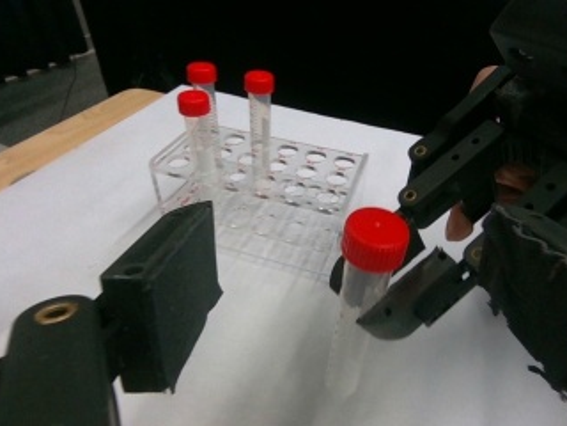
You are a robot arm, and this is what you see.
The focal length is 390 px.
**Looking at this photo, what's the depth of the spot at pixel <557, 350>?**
Approx. 0.067 m.

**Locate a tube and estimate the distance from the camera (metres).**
<372, 244>, 0.115 m

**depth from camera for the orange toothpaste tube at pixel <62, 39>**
I can't spot any orange toothpaste tube.

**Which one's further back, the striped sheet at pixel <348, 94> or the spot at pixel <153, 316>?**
There isn't a striped sheet in this view.

